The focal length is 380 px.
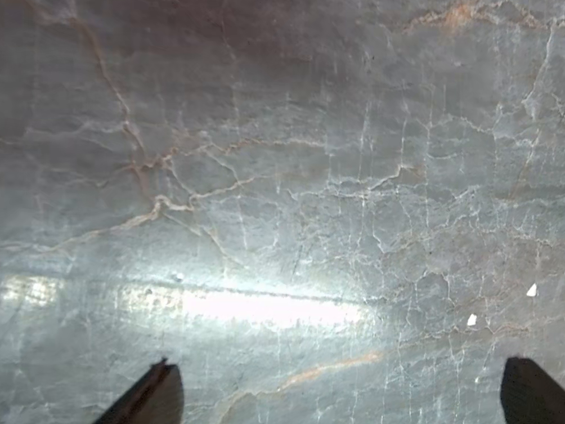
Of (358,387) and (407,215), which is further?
(358,387)

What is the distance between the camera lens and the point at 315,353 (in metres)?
0.197

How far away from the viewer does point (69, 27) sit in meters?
0.131

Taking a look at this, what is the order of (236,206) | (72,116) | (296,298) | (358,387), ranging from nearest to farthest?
1. (72,116)
2. (236,206)
3. (296,298)
4. (358,387)

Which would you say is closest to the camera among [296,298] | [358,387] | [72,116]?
[72,116]

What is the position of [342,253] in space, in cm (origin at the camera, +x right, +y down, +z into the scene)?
(3.0, 1.8, 18.3)

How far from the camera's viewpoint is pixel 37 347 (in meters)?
0.163

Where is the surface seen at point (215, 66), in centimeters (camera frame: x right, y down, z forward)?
(-2.4, -5.2, 14.4)

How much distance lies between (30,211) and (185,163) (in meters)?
0.052

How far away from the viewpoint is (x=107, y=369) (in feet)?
0.565

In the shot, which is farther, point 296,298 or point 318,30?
point 296,298

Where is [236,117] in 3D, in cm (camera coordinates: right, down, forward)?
(-1.7, -3.5, 15.2)

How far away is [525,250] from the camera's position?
0.215 m

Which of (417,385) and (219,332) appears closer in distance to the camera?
(219,332)

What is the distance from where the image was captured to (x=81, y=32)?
132 mm

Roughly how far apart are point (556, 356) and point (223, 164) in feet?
0.866

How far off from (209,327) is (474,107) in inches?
6.23

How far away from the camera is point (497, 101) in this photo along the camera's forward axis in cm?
17.7

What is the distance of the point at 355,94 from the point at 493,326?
0.544 feet

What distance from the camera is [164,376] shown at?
99 millimetres

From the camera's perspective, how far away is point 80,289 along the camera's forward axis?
0.523ft

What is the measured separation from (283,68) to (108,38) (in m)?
0.061

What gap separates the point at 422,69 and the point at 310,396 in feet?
0.530
